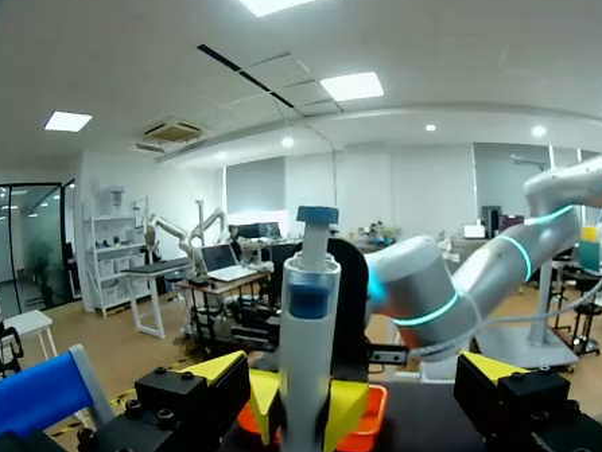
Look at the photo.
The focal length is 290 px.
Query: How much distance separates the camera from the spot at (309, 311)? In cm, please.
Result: About 11.1 centimeters
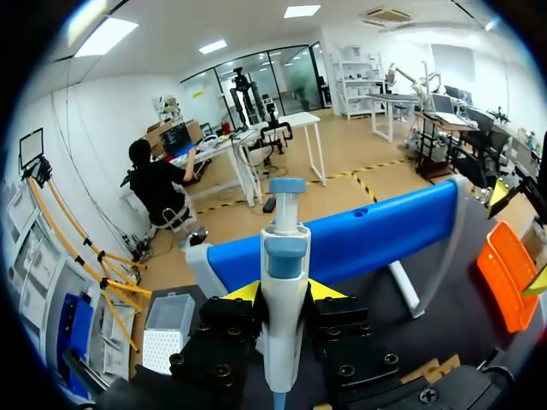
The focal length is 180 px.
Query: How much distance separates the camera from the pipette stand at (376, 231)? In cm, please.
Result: About 13.9 centimeters
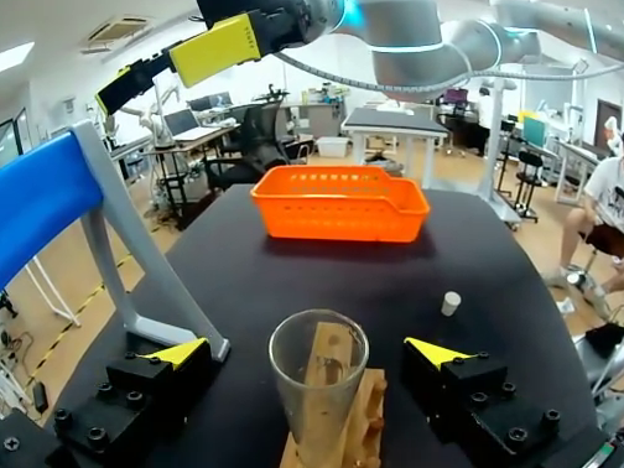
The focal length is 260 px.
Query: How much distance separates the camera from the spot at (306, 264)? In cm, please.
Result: About 40.2 centimeters
